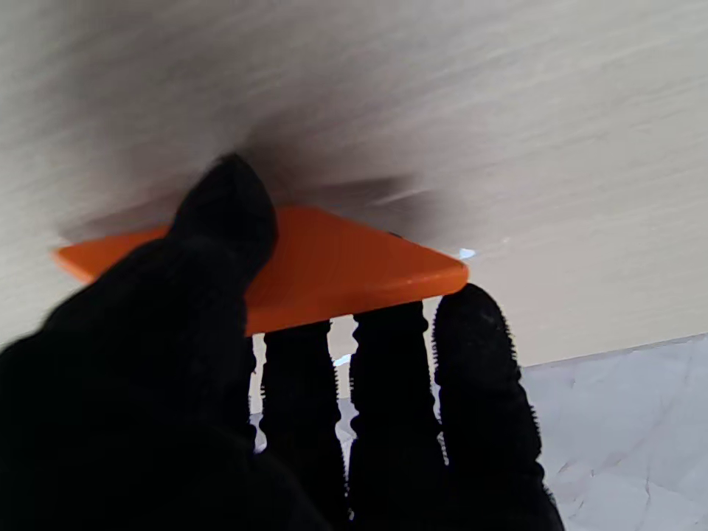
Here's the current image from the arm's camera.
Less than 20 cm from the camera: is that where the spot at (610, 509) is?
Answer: no
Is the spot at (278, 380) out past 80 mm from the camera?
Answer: yes
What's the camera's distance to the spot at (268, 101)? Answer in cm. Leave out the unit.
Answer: 8.0
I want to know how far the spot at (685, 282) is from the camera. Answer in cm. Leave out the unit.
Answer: 20.7
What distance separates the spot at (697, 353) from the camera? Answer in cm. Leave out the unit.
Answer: 40.0
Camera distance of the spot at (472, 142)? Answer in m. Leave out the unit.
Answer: 0.099
